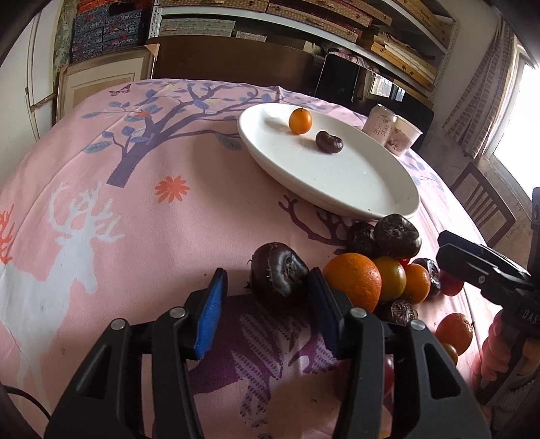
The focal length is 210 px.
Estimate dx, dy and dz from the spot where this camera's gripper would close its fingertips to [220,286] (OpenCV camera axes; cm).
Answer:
(-2.4, -0.1, -2.7)

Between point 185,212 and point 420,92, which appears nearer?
point 185,212

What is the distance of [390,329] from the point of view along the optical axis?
0.226 ft

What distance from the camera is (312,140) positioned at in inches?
11.43

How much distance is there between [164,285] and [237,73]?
1.100m

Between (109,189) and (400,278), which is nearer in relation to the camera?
(400,278)

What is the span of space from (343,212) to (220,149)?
0.151 meters

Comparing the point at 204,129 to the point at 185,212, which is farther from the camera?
the point at 204,129

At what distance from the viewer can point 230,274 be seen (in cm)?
13.4

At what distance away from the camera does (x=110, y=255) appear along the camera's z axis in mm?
115

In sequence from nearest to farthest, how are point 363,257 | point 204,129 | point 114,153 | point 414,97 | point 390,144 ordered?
point 363,257 → point 114,153 → point 204,129 → point 390,144 → point 414,97

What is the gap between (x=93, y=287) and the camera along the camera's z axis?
9.6 cm

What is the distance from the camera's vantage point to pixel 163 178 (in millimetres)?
174

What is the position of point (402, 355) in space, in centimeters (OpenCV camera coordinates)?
(5.3, 5.2, 5.6)

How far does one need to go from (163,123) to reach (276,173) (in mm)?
198

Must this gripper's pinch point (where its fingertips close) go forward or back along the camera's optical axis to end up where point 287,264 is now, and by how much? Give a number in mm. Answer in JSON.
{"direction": "back", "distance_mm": 20}

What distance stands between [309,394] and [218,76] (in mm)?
1172

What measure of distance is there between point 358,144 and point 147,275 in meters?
0.354

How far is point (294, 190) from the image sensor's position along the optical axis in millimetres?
174

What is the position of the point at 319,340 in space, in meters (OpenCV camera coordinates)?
(0.034, 0.077, 0.117)

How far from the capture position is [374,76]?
85.0cm

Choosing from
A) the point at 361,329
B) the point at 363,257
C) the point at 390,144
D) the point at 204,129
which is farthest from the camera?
the point at 390,144

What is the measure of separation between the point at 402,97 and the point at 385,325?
146.5cm

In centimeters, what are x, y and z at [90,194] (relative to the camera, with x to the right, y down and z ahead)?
(-16.2, -2.6, 13.9)

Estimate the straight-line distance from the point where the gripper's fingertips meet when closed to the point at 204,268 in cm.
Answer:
4.1

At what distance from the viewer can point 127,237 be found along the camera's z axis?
0.128 m

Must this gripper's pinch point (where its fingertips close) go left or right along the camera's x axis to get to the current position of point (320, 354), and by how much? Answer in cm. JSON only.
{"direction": "right", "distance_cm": 3.4}
